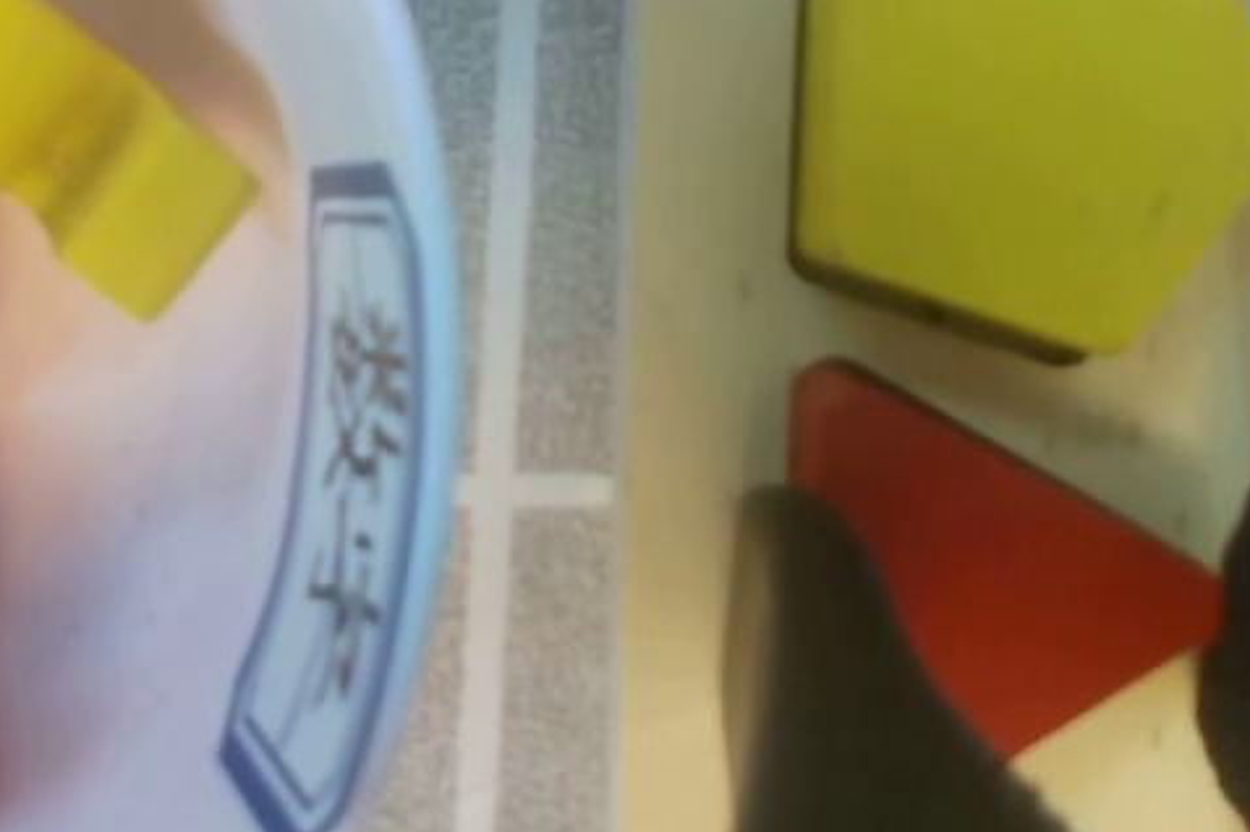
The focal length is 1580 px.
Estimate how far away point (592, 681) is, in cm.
12.9
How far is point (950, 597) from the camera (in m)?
0.120
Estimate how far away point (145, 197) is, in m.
0.102
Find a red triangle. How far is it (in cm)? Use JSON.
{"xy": [1034, 603], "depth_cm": 12.0}
